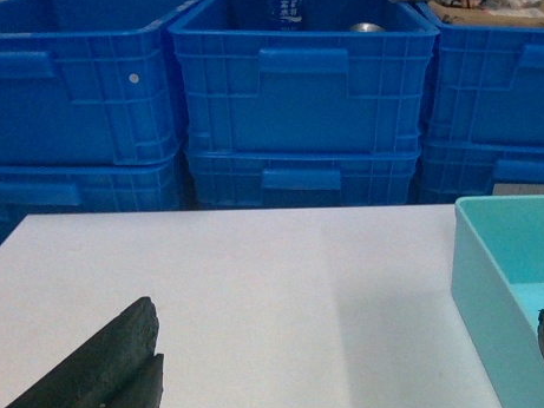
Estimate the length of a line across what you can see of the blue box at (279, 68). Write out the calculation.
Real size ≈ 28.9 cm
Edges: (183, 68), (425, 68)
Size in the image = 425 - 183 = 242 px
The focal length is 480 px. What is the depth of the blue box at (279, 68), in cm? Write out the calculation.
Depth = focal length · real size / size in the image = 480 · 28.9 / 242 = 57.3 cm
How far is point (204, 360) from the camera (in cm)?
40.1
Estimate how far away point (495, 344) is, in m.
0.362
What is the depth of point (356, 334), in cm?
42.6
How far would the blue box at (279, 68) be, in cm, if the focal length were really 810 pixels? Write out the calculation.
Depth = focal length · real size / size in the image = 810 · 28.9 / 242 = 96.7 cm
